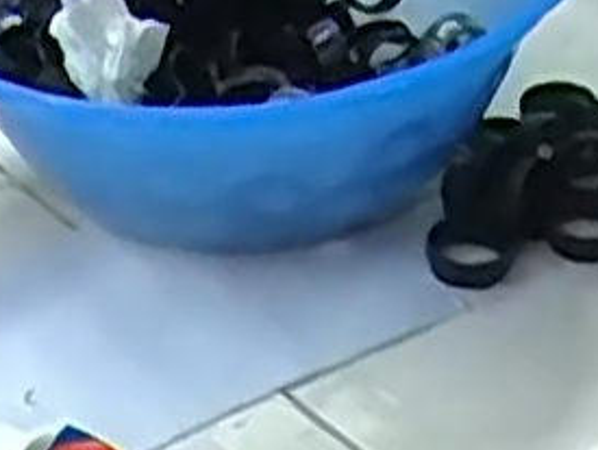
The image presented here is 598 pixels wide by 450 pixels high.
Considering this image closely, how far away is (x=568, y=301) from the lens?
19.50 inches

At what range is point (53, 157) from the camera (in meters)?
0.486

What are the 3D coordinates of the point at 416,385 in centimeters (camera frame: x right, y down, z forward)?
(3.7, 5.0, 46.2)

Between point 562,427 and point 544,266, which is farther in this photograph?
point 544,266

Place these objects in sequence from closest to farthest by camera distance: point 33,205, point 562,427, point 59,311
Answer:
point 562,427 → point 59,311 → point 33,205

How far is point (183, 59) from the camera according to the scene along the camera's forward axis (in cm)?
52.2

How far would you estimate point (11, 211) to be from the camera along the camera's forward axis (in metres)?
0.561

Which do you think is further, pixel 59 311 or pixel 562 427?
pixel 59 311

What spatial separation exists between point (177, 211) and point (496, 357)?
4.66 inches

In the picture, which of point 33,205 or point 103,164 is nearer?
point 103,164

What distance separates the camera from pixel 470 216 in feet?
1.690

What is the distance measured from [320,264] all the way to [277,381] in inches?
2.37

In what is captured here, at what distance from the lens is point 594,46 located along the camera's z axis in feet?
2.060

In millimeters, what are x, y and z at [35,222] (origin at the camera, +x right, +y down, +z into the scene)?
(-100, -1, 554)

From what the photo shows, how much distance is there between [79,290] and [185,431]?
0.083 m

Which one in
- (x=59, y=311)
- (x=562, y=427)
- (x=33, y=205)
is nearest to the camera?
(x=562, y=427)

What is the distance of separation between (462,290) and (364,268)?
3.5cm

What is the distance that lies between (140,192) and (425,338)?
0.107 meters

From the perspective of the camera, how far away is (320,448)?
1.486 feet

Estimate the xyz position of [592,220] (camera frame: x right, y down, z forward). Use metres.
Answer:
(0.101, -0.002, 0.515)

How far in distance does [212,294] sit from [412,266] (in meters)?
0.070

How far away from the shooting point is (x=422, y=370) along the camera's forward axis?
0.466m

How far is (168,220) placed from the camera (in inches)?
19.94
